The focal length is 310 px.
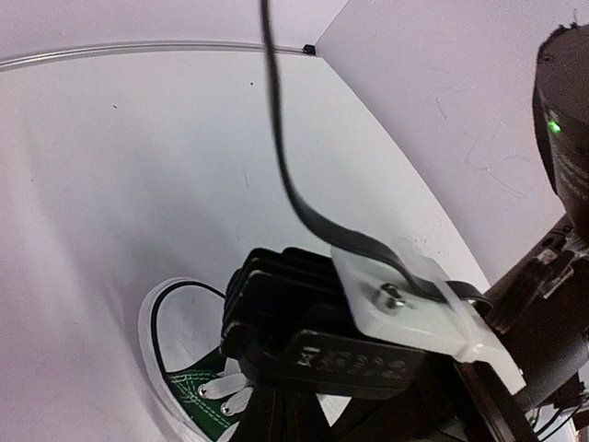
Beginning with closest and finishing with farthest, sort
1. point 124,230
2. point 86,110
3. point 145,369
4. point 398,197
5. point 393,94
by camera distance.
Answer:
point 145,369 < point 124,230 < point 86,110 < point 398,197 < point 393,94

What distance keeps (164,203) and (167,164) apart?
1.81 inches

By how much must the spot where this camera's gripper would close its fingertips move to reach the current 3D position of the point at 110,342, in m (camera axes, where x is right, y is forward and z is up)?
(-0.125, 0.092, -0.038)

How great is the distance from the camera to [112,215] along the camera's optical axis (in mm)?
234

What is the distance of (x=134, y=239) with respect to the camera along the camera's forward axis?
23.5cm

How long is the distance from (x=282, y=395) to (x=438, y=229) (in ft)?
1.643

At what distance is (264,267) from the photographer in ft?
0.231

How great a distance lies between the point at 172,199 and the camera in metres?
0.272

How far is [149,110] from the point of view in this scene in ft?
1.015

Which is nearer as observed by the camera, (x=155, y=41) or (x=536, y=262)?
(x=536, y=262)

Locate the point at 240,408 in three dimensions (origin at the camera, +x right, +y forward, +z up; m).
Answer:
(-0.028, 0.164, -0.117)

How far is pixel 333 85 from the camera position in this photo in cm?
57.2

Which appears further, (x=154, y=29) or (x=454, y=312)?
(x=154, y=29)

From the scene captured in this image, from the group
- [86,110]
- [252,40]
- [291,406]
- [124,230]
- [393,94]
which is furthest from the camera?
[393,94]

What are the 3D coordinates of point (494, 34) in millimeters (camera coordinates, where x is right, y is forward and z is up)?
(366, 403, 317)

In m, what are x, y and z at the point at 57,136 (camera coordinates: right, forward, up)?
(-0.216, 0.235, 0.074)

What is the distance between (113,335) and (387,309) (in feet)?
0.668

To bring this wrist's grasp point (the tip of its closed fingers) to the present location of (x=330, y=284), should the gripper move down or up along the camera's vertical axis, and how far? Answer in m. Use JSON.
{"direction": "up", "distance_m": 0.035}

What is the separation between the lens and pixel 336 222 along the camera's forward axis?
0.368m

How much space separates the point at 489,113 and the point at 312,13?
396mm

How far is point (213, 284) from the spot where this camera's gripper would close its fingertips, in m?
0.170

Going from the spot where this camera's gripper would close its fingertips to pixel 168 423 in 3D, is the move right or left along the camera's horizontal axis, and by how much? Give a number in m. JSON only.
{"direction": "left", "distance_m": 0.083}

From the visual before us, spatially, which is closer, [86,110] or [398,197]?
[86,110]

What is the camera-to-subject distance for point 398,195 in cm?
47.9

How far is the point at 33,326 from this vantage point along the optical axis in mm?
159

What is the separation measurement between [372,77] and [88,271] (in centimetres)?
61.2

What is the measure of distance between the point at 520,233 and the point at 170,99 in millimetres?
618
